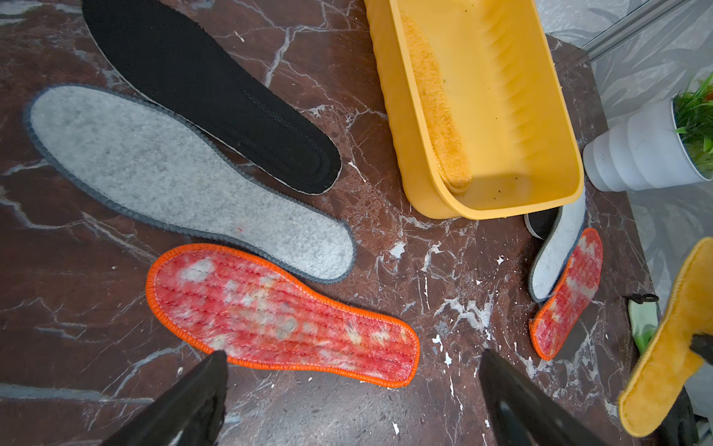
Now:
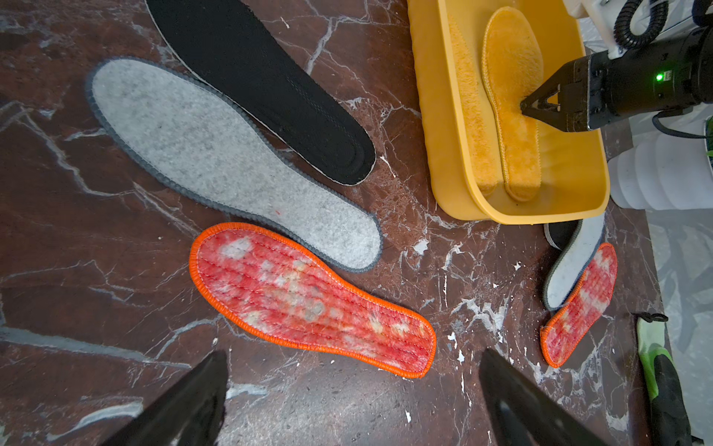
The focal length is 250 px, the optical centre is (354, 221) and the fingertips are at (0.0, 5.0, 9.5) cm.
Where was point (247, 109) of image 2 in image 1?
[201, 127]
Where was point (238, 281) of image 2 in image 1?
[201, 305]
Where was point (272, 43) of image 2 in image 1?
[225, 58]
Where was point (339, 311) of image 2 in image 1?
[314, 325]
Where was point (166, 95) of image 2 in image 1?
[113, 119]
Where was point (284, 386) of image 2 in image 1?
[259, 410]
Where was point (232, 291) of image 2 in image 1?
[195, 316]
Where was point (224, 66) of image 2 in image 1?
[175, 85]
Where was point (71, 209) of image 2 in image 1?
[13, 247]
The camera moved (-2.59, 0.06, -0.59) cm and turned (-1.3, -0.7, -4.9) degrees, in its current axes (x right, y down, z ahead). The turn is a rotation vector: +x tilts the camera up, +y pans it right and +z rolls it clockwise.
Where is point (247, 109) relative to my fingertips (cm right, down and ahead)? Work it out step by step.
Match in image 1: (201, 127)
Lens distortion: small
Without the rotation = (201, 127) rotated by (1.3, 0.7, 4.9) degrees = (213, 109)
Shift in x = 213 − 247 = -34 px
Pixels from centre = 213 − 354 = -141 px
Depth = (focal length × move right − pixels from centre × move ahead) ÷ shift = (250 × (-2.59) − (-141) × (-0.59)) ÷ (-34) = (-647.5 − 83.19) ÷ (-34) = -730.69 ÷ (-34) = 21.5 cm
Right of the camera ≈ -9.3 cm
Down from the camera ≈ -9.0 cm
From the fingertips = (right, down, depth) − fingertips = (-9.3, -9.0, 21.5) − (0.0, 5.0, 9.5) = (-9.3, -14.0, 12.0) cm
Between the fingers? no
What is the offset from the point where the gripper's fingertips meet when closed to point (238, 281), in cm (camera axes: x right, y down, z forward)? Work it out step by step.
Match in image 1: (201, 305)
Lens distortion: small
Without the rotation = (201, 305) rotated by (1.3, 0.7, 4.9) degrees = (200, 285)
Shift in x = 200 − 238 = -38 px
Pixels from centre = 200 − 354 = -154 px
Depth = (focal length × move right − pixels from centre × move ahead) ÷ shift = (250 × (-2.59) − (-154) × (-0.59)) ÷ (-38) = (-647.5 − 90.86) ÷ (-38) = -738.36 ÷ (-38) = 19.4 cm
Right of the camera ≈ -9.0 cm
Down from the camera ≈ 4.4 cm
From the fingertips = (right, down, depth) − fingertips = (-9.0, 4.4, 19.4) − (0.0, 5.0, 9.5) = (-9.0, -0.6, 9.9) cm
Between the fingers? no
